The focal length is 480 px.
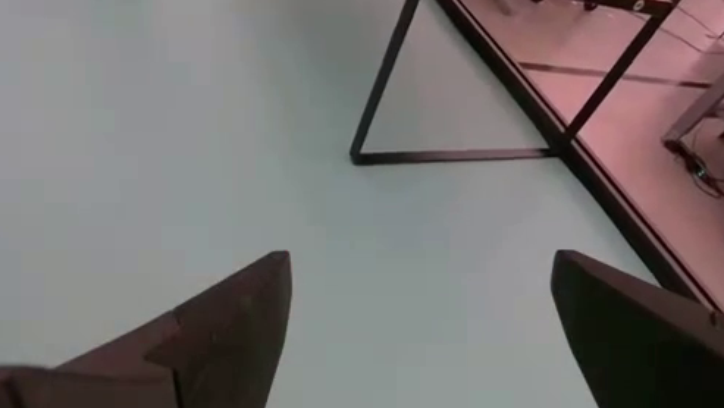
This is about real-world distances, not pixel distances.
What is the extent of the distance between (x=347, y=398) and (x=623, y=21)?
4253 millimetres

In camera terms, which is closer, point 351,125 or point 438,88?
point 351,125

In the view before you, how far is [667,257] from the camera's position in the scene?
339 millimetres

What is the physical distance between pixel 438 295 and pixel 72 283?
183 millimetres

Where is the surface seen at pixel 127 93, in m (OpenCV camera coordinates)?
(-0.148, -0.070, 0.299)

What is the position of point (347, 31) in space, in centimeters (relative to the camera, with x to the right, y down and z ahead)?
(-1.4, -16.1, 43.6)

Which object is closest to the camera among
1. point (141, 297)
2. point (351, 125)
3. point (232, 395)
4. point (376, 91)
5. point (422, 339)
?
point (232, 395)

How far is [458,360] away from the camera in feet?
0.817

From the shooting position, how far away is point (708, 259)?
1.921 m

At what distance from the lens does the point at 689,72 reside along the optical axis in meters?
3.331

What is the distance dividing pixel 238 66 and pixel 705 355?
0.343 meters

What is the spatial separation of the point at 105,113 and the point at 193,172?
66mm

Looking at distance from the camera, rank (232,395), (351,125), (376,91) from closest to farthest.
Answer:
(232,395) → (376,91) → (351,125)

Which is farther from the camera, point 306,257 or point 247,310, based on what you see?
point 306,257

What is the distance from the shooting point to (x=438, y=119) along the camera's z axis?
0.388 metres

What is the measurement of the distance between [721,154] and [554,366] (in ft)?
9.648

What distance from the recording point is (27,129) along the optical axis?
0.847 ft

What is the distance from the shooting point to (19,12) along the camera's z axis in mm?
314

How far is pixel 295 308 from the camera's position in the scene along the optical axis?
24.0 cm

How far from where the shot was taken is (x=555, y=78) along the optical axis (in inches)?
100.61

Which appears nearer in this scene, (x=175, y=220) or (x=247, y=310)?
(x=247, y=310)

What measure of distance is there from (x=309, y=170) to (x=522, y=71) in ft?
0.882

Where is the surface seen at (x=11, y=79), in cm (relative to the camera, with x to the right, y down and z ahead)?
(-20.5, -7.3, 27.6)
